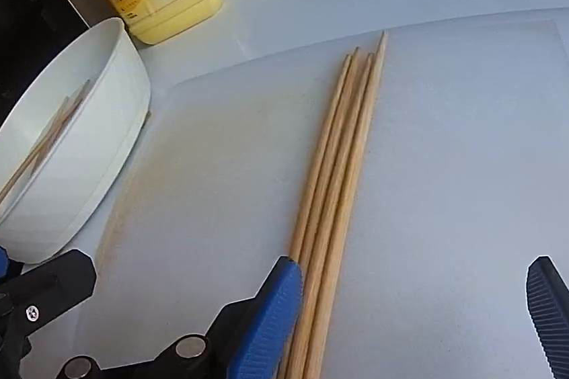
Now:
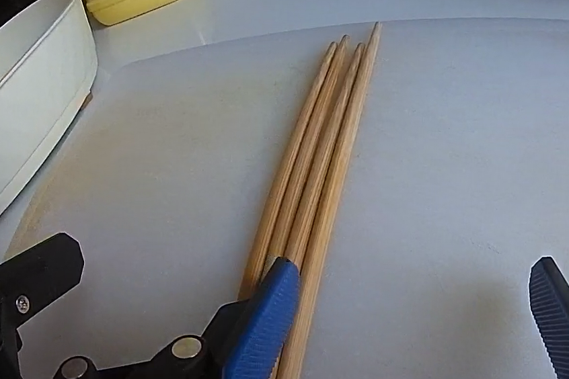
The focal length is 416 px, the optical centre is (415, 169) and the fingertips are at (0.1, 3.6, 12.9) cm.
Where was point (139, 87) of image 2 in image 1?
[191, 103]
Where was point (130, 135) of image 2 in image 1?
[191, 147]
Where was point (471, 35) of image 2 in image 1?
[463, 34]
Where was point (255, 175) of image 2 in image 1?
[293, 174]
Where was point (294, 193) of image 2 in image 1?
[321, 190]
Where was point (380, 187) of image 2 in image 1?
[385, 180]
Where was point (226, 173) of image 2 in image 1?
[270, 175]
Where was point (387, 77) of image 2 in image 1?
[393, 81]
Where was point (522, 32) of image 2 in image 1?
[506, 26]
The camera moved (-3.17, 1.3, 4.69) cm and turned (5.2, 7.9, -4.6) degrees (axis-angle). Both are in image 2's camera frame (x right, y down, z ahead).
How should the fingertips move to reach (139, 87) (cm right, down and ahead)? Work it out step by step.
Same point in image 1: (191, 103)
Lens distortion: too large to triangulate
Depth by eye ≈ 23.6 cm
Right of the camera ≈ -19.0 cm
Down from the camera ≈ -5.7 cm
From the fingertips = (right, down, depth) − fingertips = (-19.0, -5.7, 23.6) − (0.1, 3.6, 12.9) = (-19.1, -9.3, 10.7) cm
Between the fingers? no
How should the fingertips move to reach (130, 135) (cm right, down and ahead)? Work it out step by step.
Same point in image 1: (191, 147)
Lens distortion: noticeable, but triangulation still works here
Corrected for the turn = (191, 147) rotated by (-5.2, -7.9, 4.6) degrees = (113, 163)
Disparity in y = 163 − 135 = 28 px
Pixels from centre = 163 − 169 = -6 px
Depth = (focal length × move down − pixels from centre × move ahead) / disparity = (416 × 1.3 − (-6) × 4.69) / 28 = (540.8 − (-28.14)) / 28 = 568.94 / 28 = 20.3 cm
Right of the camera ≈ -16.8 cm
Down from the camera ≈ -2.0 cm
From the fingertips = (right, down, depth) − fingertips = (-16.8, -2.0, 20.3) − (0.1, 3.6, 12.9) = (-16.9, -5.6, 7.4) cm
Between the fingers? no
